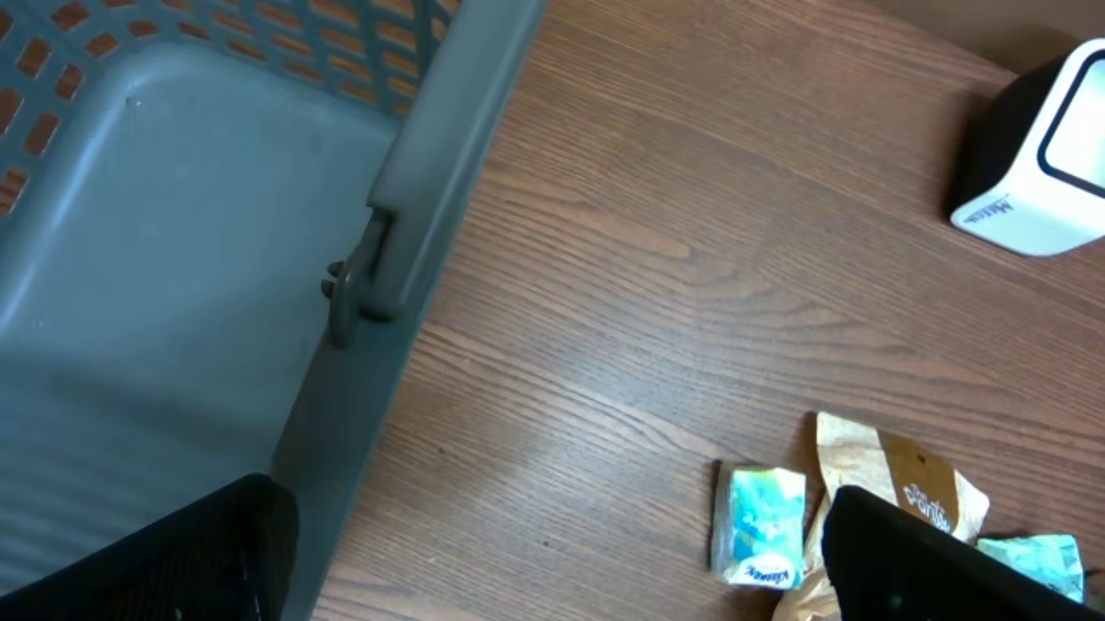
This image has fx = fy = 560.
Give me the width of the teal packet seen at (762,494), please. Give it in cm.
roughly 5.4 cm
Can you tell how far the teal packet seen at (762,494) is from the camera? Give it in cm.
35.5 cm, roughly.
